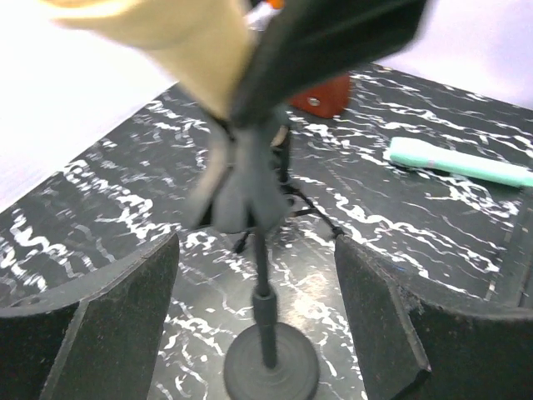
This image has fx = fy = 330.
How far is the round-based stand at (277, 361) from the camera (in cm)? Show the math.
Real span ≈ 11.2 cm
Edge pixels: (225, 361), (317, 361)
Apparent span = 317 − 225 = 92 px
Distance = focal length × real span / apparent span = 330 × 11.2 / 92 = 40.2 cm
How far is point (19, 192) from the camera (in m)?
0.573
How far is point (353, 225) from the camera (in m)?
0.497
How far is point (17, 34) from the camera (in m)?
0.479
